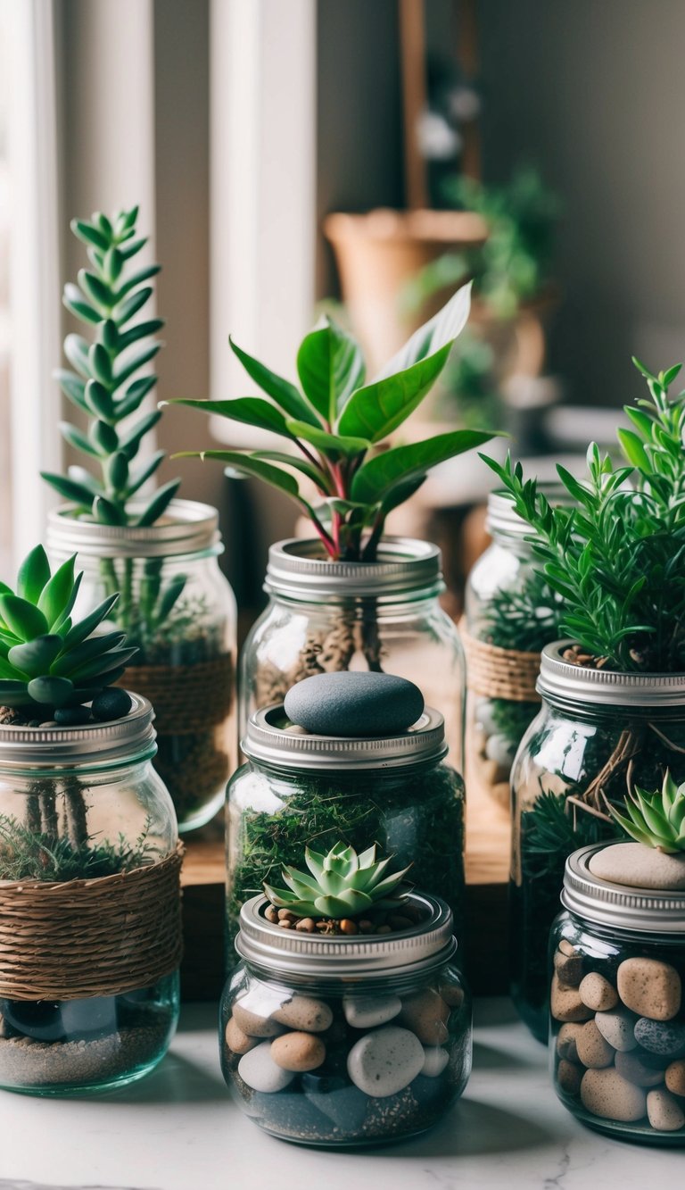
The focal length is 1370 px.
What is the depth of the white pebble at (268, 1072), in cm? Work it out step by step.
Edge pixels: (249, 1051), (279, 1091)
Actual size ~ 2.3 cm
Apparent size = sqrt((279 - 249)**2 + (1091 - 1051)**2) = 50 px
Distance = focal length * actual size / apparent size = 1370 * 2.3 / 50 = 63.0 cm
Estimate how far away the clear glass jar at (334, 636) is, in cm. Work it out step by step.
Edge pixels: (273, 545), (462, 773)
Actual size ~ 17.7 cm
Apparent size = sqrt((462 - 273)**2 + (773 - 545)**2) = 296 px
Distance = focal length * actual size / apparent size = 1370 * 17.7 / 296 = 81.9 cm
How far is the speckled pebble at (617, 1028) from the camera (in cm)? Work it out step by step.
Edge pixels: (595, 1023), (634, 1023)
Actual size ~ 1.8 cm
Apparent size = 634 - 595 = 39 px
Distance = focal length * actual size / apparent size = 1370 * 1.8 / 39 = 63.2 cm
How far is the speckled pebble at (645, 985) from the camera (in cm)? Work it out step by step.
Edge pixels: (617, 989), (681, 989)
Actual size ~ 3.0 cm
Apparent size = 681 - 617 = 64 px
Distance = focal length * actual size / apparent size = 1370 * 3.0 / 64 = 64.2 cm
